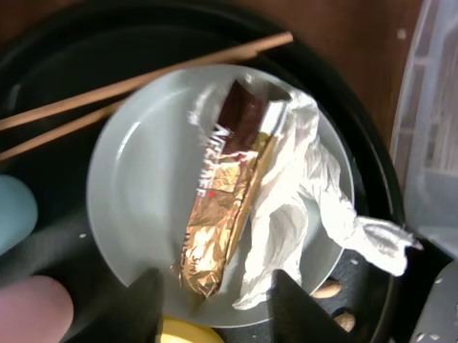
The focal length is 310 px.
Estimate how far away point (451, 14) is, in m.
0.19
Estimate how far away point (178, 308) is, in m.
0.23
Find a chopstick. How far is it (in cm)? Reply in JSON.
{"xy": [245, 51], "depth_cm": 20.6}
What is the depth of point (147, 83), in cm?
22.6
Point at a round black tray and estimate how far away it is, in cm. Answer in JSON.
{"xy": [107, 41], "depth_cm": 23.7}
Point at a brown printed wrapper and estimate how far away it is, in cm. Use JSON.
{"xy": [240, 147], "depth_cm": 18.4}
